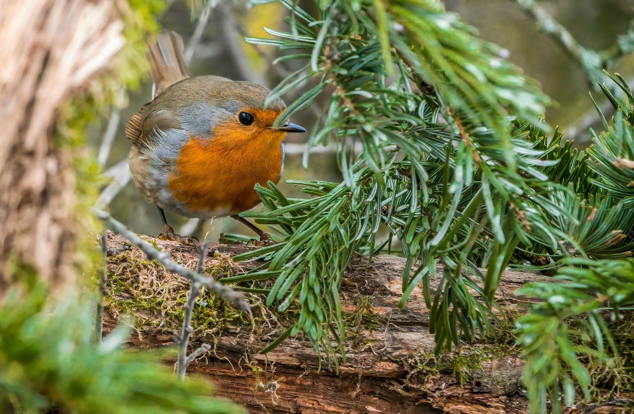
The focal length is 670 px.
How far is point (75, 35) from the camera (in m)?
0.125
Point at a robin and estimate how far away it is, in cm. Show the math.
Position in the image: (203, 142)
Endpoints: (158, 39), (262, 243)
Apparent span = sqrt((262 - 158)^2 + (243 - 39)^2) = 229 px
Actual span: about 9.3 cm
Distance = focal length * actual span / apparent span = 670 * 9.3 / 229 = 27.2 cm
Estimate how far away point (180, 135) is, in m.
0.275
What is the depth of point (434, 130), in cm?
16.1
